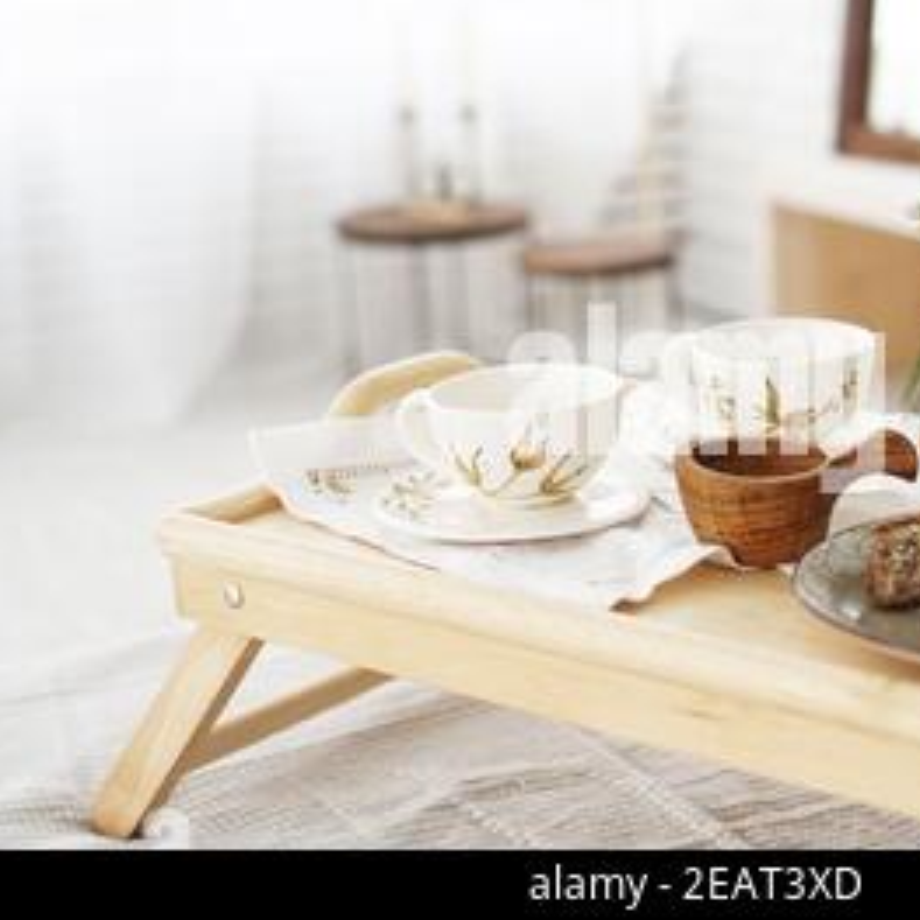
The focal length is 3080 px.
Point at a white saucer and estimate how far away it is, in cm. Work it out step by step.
Position in the image: (498, 519)
Endpoints: (376, 512), (645, 508)
Span in pixels = sqrt((645 - 376)^2 + (512 - 508)^2) = 269 px
Real span ≈ 14.2 cm
Distance from the camera = focal length * real span / span in pixels = 3080 * 14.2 / 269 = 162.6 cm
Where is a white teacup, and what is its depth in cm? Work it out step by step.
Position in the image: (515, 428)
Endpoints: (400, 435), (617, 425)
Span in pixels = sqrt((617 - 400)^2 + (435 - 425)^2) = 217 px
Real span ≈ 11.4 cm
Distance from the camera = focal length * real span / span in pixels = 3080 * 11.4 / 217 = 161.8 cm
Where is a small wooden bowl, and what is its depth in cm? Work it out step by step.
Position in the image: (774, 491)
Endpoints: (687, 512), (918, 463)
Span in pixels = sqrt((918 - 687)^2 + (512 - 463)^2) = 236 px
Real span ≈ 11.9 cm
Distance from the camera = focal length * real span / span in pixels = 3080 * 11.9 / 236 = 155.3 cm
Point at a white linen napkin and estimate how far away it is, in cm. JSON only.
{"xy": [557, 564], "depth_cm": 156.4}
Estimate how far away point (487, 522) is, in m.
1.609
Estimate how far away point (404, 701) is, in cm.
185.0
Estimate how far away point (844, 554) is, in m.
1.509
